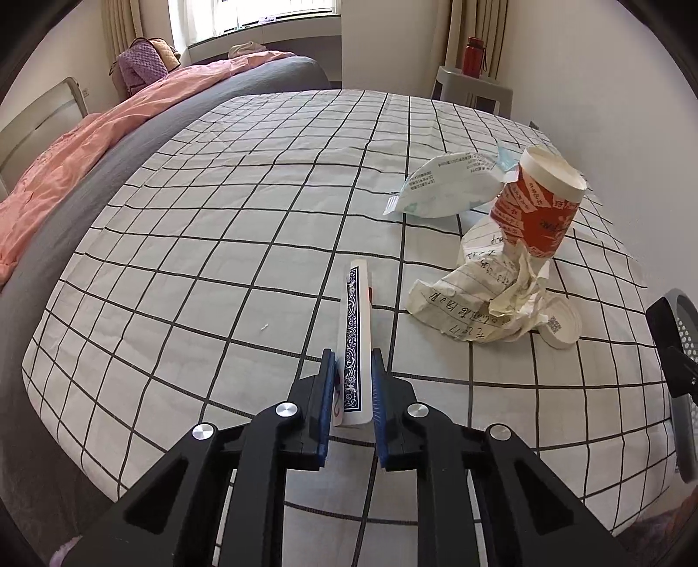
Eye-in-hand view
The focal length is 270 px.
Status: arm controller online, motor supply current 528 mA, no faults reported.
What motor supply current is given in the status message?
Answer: The reported motor supply current is 528 mA.
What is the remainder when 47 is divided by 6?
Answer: The remainder is 5.
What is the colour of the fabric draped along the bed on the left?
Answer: The fabric is pink.
What's the depth to the white lid at (563, 325)?
Answer: 14.9 cm, roughly.
Compute the norm of the vector from the playing-card box at (357, 340) to the white wrapper at (449, 186).
Answer: Straight line: 13.0 cm.
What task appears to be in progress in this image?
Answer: The gripper appears to be grasping or setting down a small box.
Which is closest to the camera between the white wrapper at (449, 186) and the playing-card box at (357, 340)?
Answer: That would be the playing-card box.
Could you estimate how far the checked sheet at (218, 244) is from the camera?
Answer: 19.0 cm.
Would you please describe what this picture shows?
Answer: A two-jawed black and blue gripper is positioned around a narrow patterned box on a white cloth with a dark grid, with a cup and crumpled wrappings nearby and a bed to the left.
